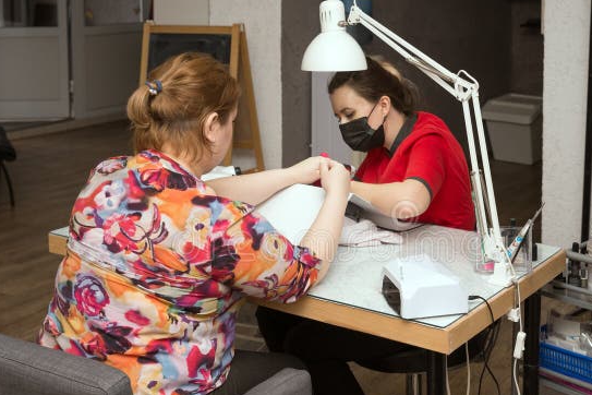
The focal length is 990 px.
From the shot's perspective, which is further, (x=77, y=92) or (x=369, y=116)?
(x=77, y=92)

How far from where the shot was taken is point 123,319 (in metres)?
1.86

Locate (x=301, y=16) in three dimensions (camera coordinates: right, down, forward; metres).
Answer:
(0.03, -0.98, 5.39)

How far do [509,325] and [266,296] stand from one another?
2126mm

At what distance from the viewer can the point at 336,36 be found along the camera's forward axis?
216 centimetres

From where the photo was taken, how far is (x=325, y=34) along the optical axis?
7.10ft

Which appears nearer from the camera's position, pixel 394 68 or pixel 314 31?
pixel 394 68

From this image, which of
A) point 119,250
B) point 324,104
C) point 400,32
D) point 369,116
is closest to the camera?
point 119,250

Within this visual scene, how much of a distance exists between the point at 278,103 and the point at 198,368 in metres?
3.54

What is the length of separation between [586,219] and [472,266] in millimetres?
1725

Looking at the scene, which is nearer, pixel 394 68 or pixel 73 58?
pixel 394 68

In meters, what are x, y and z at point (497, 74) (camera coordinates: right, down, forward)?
(1.65, -1.00, 8.04)

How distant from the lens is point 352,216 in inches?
99.3

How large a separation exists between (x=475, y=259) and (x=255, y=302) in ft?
1.72

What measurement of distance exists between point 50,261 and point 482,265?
3061 mm

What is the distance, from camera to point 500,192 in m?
6.18

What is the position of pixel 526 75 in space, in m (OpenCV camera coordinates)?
(1.92, -1.01, 8.18)

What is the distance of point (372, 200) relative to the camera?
8.22 ft

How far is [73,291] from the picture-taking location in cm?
190

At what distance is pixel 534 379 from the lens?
2.40 metres

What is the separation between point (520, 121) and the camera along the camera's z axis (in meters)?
7.09

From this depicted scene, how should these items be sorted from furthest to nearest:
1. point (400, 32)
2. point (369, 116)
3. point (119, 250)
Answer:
point (400, 32)
point (369, 116)
point (119, 250)

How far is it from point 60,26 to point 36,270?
454 centimetres
